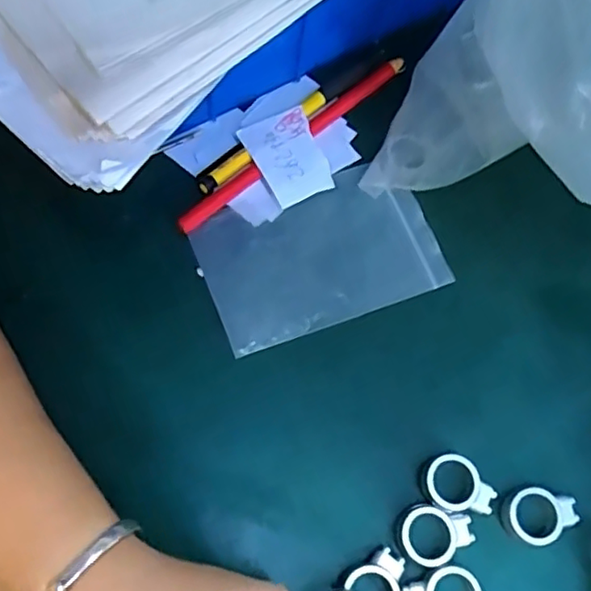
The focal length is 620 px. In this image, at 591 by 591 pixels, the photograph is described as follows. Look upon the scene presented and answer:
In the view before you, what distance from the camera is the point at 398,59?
1.214 feet

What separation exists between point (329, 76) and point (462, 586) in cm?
27.6

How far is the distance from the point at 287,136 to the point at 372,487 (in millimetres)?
190

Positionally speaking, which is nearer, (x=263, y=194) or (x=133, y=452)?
(x=133, y=452)

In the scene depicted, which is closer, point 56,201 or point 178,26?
point 178,26

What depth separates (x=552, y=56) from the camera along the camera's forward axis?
0.23m

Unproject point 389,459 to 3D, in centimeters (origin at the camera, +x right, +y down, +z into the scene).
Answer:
(4.5, 8.0, 30.1)

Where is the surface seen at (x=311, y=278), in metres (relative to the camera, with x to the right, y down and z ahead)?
(0.008, -0.009, 0.325)

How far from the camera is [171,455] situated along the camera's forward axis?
0.29 metres

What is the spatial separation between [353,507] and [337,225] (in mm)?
145

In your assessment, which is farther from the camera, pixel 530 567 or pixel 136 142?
pixel 530 567

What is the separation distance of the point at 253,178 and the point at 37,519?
199 mm

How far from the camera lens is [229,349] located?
1.023 feet

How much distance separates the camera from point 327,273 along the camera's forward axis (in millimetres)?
327

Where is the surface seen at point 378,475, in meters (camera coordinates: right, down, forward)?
(0.040, 0.086, 0.298)

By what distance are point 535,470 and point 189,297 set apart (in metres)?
0.19

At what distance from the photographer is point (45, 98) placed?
24.2cm

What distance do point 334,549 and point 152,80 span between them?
0.22 m

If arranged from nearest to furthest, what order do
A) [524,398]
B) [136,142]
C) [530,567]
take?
[136,142] < [530,567] < [524,398]

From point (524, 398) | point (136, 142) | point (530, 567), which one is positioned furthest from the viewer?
point (524, 398)

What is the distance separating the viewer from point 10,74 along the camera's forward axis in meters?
0.25

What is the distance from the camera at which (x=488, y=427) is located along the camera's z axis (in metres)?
0.31

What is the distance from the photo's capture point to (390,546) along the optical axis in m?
0.28
